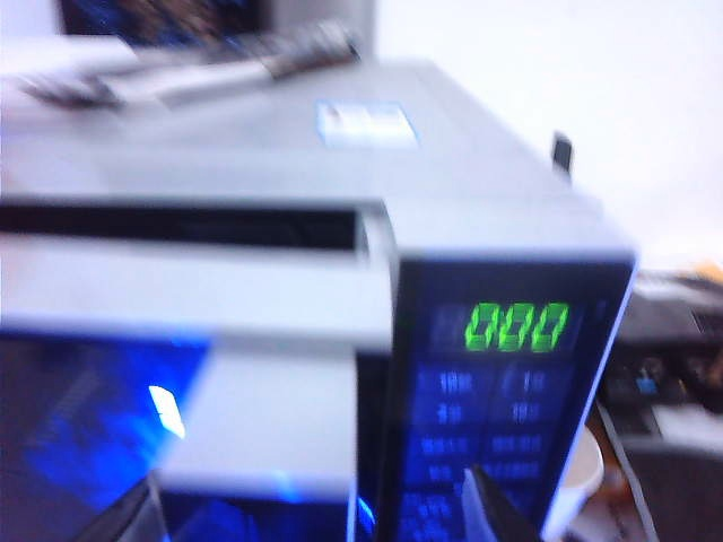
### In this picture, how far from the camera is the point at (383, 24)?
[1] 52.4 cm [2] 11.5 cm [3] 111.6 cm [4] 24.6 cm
1

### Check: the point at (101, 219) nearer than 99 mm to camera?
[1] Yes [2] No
2

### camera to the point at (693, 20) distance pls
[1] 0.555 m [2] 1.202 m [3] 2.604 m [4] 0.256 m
1

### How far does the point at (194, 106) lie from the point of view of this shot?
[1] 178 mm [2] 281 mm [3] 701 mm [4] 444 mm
2

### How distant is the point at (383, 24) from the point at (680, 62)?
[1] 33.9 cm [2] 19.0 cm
1

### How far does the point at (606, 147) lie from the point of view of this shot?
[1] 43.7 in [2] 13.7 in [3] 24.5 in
3

